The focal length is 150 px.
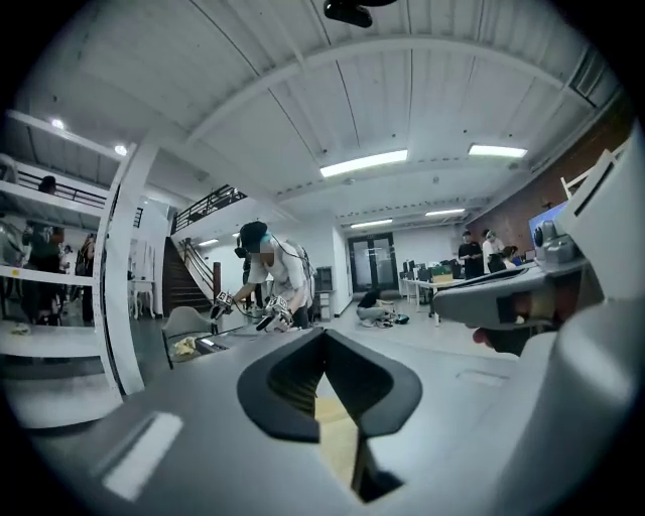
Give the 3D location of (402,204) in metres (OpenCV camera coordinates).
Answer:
(2.397, -1.475, 4.063)

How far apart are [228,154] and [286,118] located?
112.5 centimetres

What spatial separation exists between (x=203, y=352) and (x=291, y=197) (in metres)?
3.056

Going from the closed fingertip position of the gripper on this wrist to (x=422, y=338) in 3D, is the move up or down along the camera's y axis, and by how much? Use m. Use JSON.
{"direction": "down", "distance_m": 1.236}

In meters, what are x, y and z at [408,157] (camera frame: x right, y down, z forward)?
(1.575, -1.743, 2.254)

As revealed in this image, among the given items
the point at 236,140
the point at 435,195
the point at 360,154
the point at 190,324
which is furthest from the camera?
the point at 435,195

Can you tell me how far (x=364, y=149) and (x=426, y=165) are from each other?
133.5cm

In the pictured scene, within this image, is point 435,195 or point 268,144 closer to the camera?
point 268,144

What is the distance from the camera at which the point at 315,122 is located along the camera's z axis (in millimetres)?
1602

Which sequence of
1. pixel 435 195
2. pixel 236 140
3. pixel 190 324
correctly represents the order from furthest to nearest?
1. pixel 435 195
2. pixel 236 140
3. pixel 190 324

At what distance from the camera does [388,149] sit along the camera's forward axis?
2.072 m

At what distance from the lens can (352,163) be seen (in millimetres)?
1885

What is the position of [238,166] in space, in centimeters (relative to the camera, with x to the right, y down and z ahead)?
(-144.6, -151.4, 223.0)

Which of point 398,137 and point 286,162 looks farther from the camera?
point 286,162

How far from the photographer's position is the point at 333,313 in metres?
3.740

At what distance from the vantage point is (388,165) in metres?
2.507

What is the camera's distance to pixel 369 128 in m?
1.700

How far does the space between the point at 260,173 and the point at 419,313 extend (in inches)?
177.42

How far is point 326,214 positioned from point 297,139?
248.5 centimetres

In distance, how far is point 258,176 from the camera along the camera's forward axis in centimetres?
259.0

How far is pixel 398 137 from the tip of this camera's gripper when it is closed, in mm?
2732

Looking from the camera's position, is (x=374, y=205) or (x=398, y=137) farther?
(x=374, y=205)

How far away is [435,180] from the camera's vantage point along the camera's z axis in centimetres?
287.1

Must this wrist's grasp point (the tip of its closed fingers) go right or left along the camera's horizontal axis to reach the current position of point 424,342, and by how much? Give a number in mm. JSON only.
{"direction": "right", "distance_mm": 1470}

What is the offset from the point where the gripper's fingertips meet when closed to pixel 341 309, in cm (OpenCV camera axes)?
(52.2, 147.8, 385.2)

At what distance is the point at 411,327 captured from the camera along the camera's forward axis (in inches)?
94.71

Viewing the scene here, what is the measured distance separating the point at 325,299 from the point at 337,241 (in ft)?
5.915
